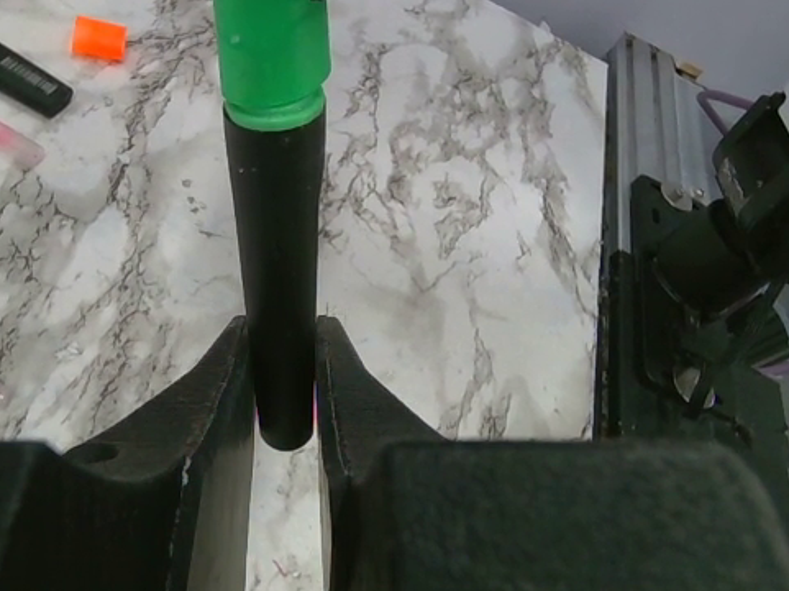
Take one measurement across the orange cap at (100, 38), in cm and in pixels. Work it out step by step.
Real size ≈ 3.0 cm
Edges: (74, 35), (125, 42)
Size in pixels = √((125 - 74)² + (42 - 35)²) = 51 px
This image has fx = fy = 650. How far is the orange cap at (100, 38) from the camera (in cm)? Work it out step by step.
Distance = focal length · real size / size in pixels = 650 · 3.0 / 51 = 38.2 cm
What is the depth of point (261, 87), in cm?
9.5
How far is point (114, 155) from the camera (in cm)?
36.7
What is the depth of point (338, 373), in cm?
10.8
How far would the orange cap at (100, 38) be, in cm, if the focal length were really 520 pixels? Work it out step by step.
Distance = focal length · real size / size in pixels = 520 · 3.0 / 51 = 30.6 cm
